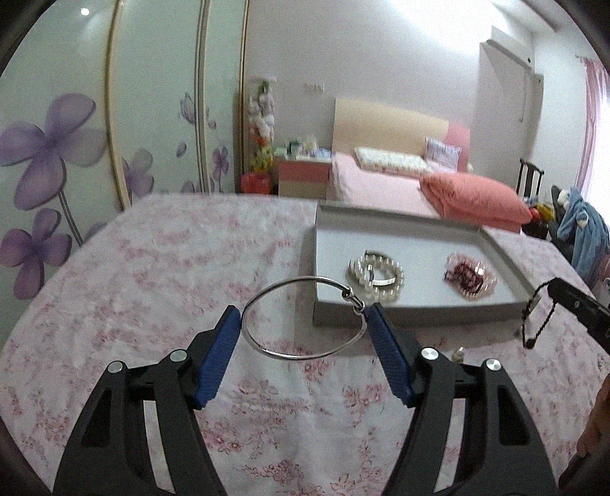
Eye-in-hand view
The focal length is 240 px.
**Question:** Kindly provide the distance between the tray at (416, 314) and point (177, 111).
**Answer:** 1412 millimeters.

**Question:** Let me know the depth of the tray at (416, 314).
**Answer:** 202 millimeters.

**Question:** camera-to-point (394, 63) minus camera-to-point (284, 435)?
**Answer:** 1480 millimeters.

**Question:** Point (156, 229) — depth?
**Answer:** 346 millimeters.

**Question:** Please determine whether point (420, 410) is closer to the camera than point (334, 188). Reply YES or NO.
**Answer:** YES.

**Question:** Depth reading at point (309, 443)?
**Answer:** 124 millimeters.

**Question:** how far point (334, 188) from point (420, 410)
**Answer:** 1644 millimeters.

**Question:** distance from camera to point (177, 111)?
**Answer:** 1008 millimeters.

